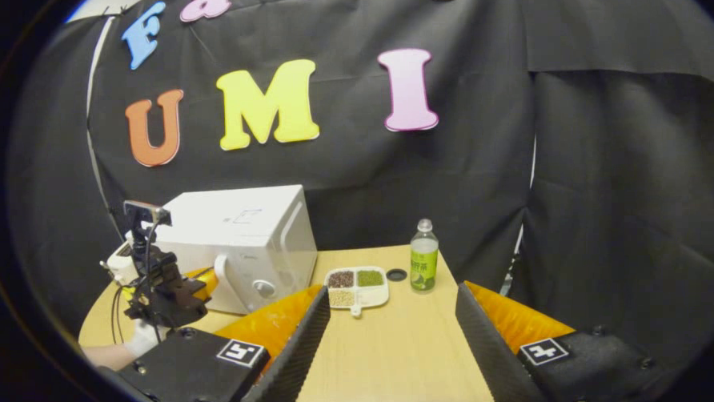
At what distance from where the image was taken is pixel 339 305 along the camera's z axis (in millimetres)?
546

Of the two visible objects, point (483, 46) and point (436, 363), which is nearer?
point (436, 363)

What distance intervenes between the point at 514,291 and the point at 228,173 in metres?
1.324

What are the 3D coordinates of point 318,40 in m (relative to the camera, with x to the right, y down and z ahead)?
(-0.143, -0.594, 0.688)

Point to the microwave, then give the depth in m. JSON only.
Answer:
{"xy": [245, 239], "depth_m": 0.418}

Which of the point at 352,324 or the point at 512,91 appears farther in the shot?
the point at 512,91

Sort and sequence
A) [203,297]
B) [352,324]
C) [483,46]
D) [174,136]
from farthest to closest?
[174,136] > [483,46] > [352,324] > [203,297]

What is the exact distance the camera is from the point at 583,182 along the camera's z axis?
1.778 ft

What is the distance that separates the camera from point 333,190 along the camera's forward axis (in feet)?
2.797

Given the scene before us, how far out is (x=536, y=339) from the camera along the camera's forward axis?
0.232 feet

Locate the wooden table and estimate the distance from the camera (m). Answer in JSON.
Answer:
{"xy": [389, 383], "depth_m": 0.331}

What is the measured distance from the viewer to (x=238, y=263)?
42.3 cm

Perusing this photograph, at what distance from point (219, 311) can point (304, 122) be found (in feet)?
2.225

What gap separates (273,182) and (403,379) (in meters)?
0.756

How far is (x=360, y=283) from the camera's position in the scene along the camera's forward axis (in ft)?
2.038

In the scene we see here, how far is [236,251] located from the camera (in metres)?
0.412

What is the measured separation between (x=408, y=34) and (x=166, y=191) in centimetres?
113.3

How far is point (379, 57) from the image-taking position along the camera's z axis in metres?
0.691

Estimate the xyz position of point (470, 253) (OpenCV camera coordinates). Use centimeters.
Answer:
(44.4, 24.2, 93.2)

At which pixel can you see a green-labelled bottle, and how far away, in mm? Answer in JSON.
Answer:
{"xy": [422, 259], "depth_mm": 523}
